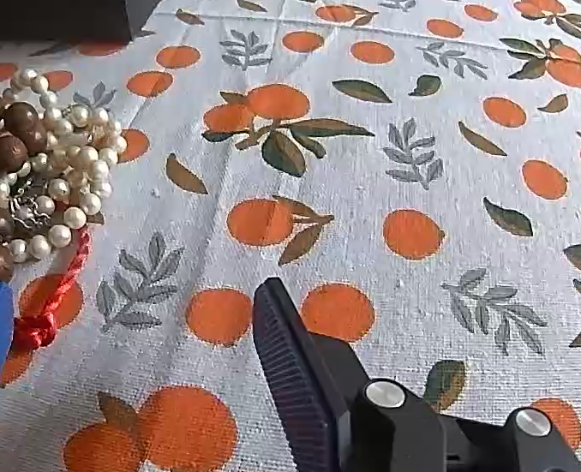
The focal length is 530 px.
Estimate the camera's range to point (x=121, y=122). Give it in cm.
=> It's 20.8 cm away.
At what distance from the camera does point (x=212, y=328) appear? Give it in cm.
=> That's 15.1 cm.
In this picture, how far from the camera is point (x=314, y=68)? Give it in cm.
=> Roughly 23.6 cm.
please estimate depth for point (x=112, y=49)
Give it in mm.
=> Maybe 245 mm.
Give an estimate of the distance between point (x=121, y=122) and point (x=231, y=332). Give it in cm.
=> 10.9 cm
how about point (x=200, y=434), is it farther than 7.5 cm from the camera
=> yes
